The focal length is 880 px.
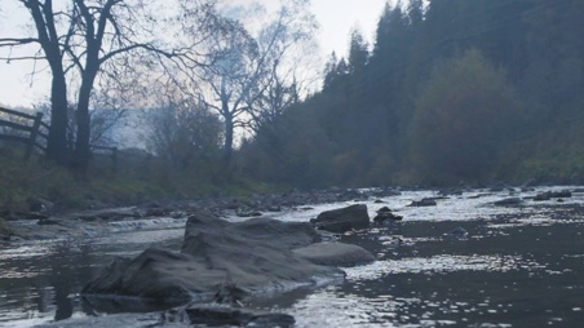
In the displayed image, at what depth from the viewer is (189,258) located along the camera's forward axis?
726 centimetres

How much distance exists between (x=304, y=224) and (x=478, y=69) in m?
41.0

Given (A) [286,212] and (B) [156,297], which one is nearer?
(B) [156,297]

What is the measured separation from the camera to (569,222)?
12350 millimetres

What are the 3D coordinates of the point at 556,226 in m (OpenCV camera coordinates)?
(3.53, 0.84, 11.72)

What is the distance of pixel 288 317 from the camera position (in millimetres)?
5160

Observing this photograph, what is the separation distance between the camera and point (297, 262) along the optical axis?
771 centimetres

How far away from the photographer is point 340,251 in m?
8.71

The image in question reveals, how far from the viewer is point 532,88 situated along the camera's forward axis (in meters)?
59.6

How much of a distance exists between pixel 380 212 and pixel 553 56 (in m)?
50.0

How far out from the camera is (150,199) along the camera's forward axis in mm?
26433

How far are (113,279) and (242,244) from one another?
147cm

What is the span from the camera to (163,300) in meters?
6.35

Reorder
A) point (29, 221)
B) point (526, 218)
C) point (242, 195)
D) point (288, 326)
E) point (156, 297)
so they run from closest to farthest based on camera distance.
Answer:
point (288, 326)
point (156, 297)
point (526, 218)
point (29, 221)
point (242, 195)

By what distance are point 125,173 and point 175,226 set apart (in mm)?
13043

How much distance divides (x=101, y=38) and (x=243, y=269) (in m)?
18.2

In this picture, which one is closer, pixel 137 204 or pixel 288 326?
pixel 288 326

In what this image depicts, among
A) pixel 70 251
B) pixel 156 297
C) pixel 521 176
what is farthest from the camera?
pixel 521 176

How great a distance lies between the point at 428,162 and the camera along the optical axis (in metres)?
52.8

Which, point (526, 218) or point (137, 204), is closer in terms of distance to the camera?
point (526, 218)

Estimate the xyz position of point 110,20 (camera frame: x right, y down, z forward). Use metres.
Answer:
(-4.92, -3.90, 23.89)

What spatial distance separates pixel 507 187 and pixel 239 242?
25.8 m

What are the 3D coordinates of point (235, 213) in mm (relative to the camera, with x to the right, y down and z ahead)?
(-1301, 1151, 20493)
